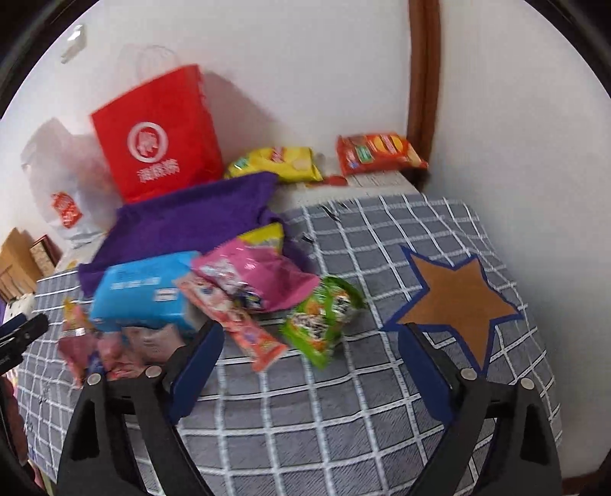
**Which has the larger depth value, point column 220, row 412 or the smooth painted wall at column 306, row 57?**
The smooth painted wall at column 306, row 57 is further.

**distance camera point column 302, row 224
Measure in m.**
I'd estimate 0.338 meters.

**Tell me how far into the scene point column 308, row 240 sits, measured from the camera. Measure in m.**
The depth is 0.313 meters.

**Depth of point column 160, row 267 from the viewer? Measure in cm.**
22.1 centimeters from the camera.

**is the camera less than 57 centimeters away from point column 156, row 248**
yep

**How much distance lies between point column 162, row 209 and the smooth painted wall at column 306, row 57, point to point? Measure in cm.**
Just about 43.0 centimeters.

